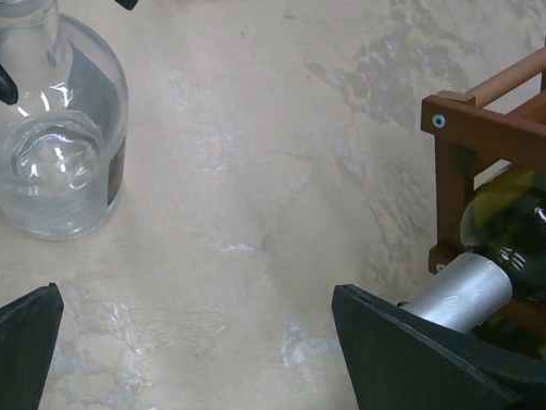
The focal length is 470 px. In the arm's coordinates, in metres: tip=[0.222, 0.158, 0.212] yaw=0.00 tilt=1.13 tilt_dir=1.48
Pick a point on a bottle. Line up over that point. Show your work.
Bottle: at (44, 146)
Where the gripper would land: (143, 338)
Offset right in the picture ≈ -0.062 m
Offset up in the picture ≈ 0.080 m
Picture right, in the arm's axes = (cos(yaw), sin(yaw)) = (cos(0.00), sin(0.00)) = (1.000, 0.000)
Picture up, in the arm's axes = (-sin(yaw), cos(yaw)) = (0.000, 1.000)
Move = offset right * picture right + offset up * picture up = -0.062 * (1.000, 0.000) + 0.080 * (0.000, 1.000) = (-0.062, 0.080) m
New position = tip + move = (0.222, 0.158) + (-0.062, 0.080) = (0.160, 0.238) m
Length of the move = sqrt((-0.062)^2 + 0.080^2) = 0.101 m
Lined up already (within 0.02 m)? 0.101 >= 0.02, so no
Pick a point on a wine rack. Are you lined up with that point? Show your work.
Wine rack: at (485, 136)
Where the gripper would land: (143, 338)
Offset right in the picture ≈ 0.151 m
Offset up in the picture ≈ 0.085 m
Picture right, in the arm's axes = (cos(yaw), sin(yaw)) = (cos(0.00), sin(0.00)) = (1.000, 0.000)
Picture up, in the arm's axes = (-sin(yaw), cos(yaw)) = (0.000, 1.000)
Move = offset right * picture right + offset up * picture up = 0.151 * (1.000, 0.000) + 0.085 * (0.000, 1.000) = (0.151, 0.085) m
New position = tip + move = (0.222, 0.158) + (0.151, 0.085) = (0.373, 0.243) m
Length of the move = sqrt(0.151^2 + 0.085^2) = 0.173 m
Lined up (within 0.02 m)? 0.173 >= 0.02, so no
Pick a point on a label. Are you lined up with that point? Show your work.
Label: at (116, 163)
Where the gripper would land: (143, 338)
Offset right in the picture ≈ -0.027 m
Offset up in the picture ≈ 0.091 m
Picture right, in the arm's axes = (cos(yaw), sin(yaw)) = (cos(0.00), sin(0.00)) = (1.000, 0.000)
Picture up, in the arm's axes = (-sin(yaw), cos(yaw)) = (0.000, 1.000)
Move = offset right * picture right + offset up * picture up = -0.027 * (1.000, 0.000) + 0.091 * (0.000, 1.000) = (-0.027, 0.091) m
New position = tip + move = (0.222, 0.158) + (-0.027, 0.091) = (0.195, 0.249) m
Length of the move = sqrt((-0.027)^2 + 0.091^2) = 0.095 m
Lined up (within 0.02 m)? 0.095 >= 0.02, so no
